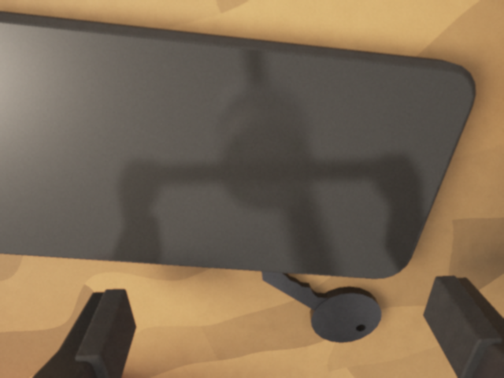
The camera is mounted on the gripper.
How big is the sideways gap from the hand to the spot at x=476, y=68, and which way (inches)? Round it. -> right: 2
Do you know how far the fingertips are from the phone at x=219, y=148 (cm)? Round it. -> 5
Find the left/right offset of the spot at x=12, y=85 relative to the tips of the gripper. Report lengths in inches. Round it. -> left: 3
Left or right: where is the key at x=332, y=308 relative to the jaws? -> right
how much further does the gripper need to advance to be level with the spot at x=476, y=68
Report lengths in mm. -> 18
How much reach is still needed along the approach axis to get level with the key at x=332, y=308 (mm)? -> 12
